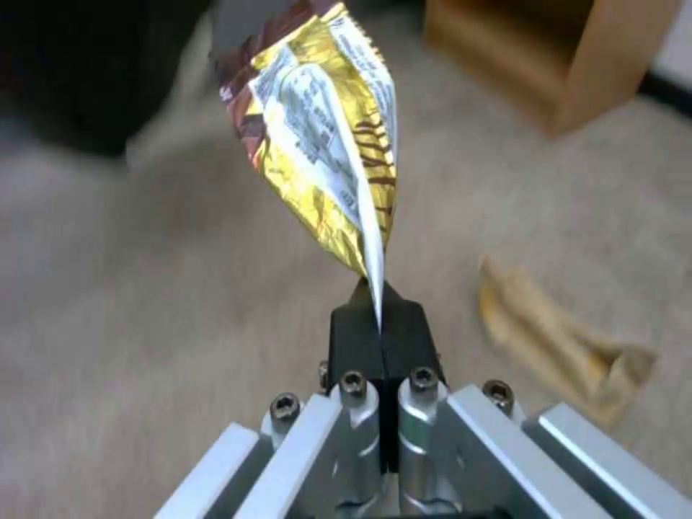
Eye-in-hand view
If I'm looking through this camera, how far away is the wrapper at (318, 145)? [mm] Just the number. Answer: 135
Work out how far the surface at (194, 231) is from the surface at (42, 332). [mm] Just the number. Answer: 208
Distance of the surface at (511, 148) from the lens? [mm] Just the number. Answer: 717
